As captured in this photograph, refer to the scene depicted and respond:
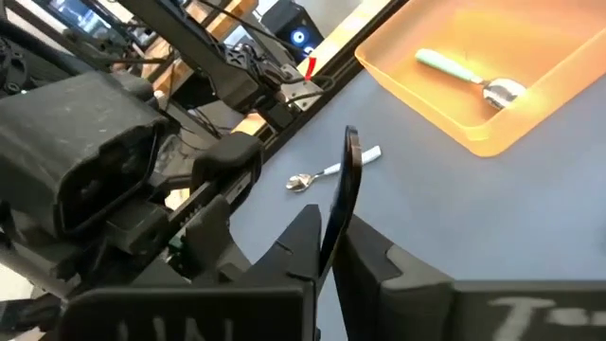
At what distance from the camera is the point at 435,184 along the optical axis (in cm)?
35.1

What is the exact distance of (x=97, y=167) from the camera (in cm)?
10.5

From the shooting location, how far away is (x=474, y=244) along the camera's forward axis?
29.3 centimetres

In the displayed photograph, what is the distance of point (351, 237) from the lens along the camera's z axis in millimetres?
80

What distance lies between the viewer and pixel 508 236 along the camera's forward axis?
0.280 meters

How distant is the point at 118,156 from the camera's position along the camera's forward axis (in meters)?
0.114

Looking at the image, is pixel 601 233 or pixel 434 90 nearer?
pixel 601 233

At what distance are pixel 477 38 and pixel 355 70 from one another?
0.199 metres

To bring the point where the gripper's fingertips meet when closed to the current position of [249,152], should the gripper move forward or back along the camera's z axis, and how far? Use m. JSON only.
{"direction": "forward", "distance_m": 0.074}

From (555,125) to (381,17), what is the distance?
37.8 cm

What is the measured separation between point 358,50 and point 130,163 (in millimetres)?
428

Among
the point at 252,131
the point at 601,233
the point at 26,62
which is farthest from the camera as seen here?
the point at 252,131

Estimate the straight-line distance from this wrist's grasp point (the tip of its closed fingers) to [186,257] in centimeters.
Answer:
7.6

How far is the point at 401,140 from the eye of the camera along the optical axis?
16.28 inches

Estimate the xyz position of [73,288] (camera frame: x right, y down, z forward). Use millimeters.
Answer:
(-90, 46, 120)

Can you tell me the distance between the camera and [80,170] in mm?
99

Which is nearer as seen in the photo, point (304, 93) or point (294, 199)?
point (294, 199)

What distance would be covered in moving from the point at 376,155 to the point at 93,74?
355 mm

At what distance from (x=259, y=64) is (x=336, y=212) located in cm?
45.8

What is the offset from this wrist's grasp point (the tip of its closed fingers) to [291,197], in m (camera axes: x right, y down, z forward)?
(-0.027, 0.023, 0.376)

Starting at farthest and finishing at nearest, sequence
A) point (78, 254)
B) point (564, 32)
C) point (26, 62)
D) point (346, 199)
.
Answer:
point (564, 32)
point (26, 62)
point (78, 254)
point (346, 199)

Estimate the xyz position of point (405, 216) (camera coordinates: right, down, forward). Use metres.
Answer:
(0.119, 0.052, 0.352)

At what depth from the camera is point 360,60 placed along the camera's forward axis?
1.544ft

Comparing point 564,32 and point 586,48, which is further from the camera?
point 564,32

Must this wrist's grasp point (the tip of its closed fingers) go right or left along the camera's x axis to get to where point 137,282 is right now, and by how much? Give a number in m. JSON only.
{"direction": "left", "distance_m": 0.072}

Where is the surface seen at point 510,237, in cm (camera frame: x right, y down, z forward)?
(19.1, 6.1, 27.9)

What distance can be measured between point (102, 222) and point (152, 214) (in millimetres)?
19
